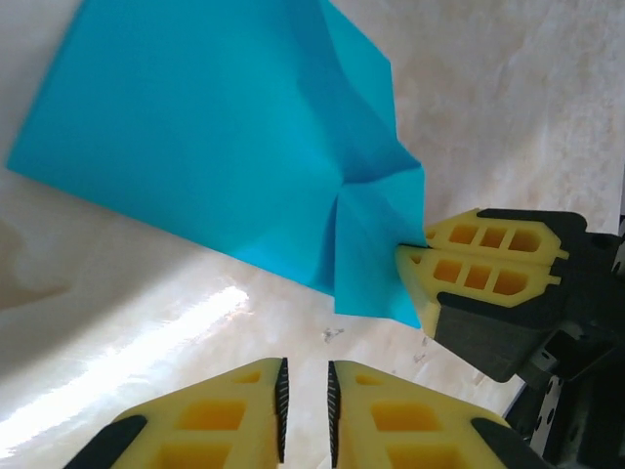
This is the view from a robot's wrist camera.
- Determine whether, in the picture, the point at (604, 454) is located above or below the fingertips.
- Below
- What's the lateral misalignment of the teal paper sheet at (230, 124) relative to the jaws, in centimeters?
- Left: 2.5 centimeters
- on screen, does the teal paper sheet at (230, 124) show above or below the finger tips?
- Above
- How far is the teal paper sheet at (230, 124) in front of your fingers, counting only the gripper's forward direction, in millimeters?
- 57 millimeters
